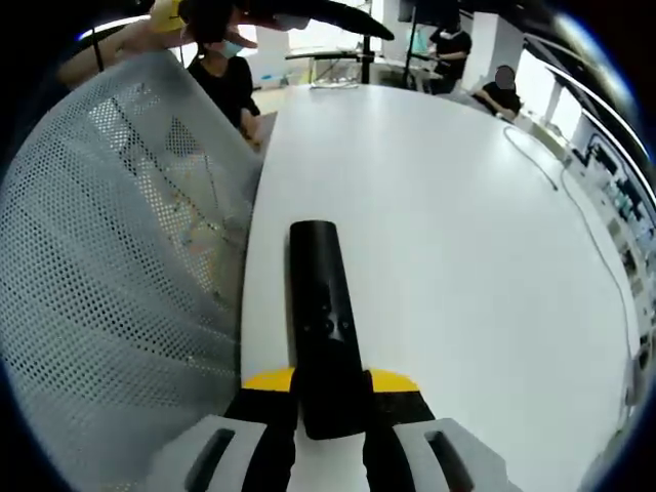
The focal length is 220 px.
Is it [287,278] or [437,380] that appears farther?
[287,278]

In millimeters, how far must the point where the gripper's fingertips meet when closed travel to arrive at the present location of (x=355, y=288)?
48

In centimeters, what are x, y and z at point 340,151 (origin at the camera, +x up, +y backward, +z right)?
(14.6, -25.2, 1.6)

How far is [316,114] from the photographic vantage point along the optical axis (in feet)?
1.079

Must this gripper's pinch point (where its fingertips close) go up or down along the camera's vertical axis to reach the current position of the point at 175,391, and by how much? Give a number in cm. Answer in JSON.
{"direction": "down", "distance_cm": 2.5}

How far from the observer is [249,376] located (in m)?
0.122

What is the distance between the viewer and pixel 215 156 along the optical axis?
0.172 metres

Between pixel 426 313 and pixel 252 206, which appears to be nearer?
pixel 426 313

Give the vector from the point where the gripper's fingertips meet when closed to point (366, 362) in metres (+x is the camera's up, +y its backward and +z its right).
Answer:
(-0.007, -0.001, 0.013)

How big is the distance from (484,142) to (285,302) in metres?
0.502

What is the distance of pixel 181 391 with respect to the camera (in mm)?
99

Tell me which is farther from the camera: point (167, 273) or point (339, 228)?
point (339, 228)

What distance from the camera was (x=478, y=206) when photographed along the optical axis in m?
0.207

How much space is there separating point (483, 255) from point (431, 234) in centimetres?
6.0

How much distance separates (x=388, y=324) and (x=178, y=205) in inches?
7.05

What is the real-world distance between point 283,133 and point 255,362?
30.8 centimetres

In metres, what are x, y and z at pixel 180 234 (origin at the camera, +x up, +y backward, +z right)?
(0.023, -0.135, -0.110)

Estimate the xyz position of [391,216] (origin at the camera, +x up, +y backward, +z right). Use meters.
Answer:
(0.045, -0.192, 0.058)

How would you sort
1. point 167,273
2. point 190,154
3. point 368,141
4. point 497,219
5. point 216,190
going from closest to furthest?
point 167,273, point 190,154, point 216,190, point 497,219, point 368,141

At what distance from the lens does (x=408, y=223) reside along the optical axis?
18.8cm

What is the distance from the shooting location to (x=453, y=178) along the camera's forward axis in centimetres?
23.3

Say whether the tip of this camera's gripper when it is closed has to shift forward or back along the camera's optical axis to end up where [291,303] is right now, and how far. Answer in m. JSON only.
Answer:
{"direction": "forward", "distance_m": 0.021}

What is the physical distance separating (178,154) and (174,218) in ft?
0.192

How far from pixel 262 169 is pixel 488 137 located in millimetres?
520

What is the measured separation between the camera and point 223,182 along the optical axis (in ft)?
0.611

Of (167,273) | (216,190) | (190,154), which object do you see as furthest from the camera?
(216,190)

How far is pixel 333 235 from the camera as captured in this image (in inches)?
6.30
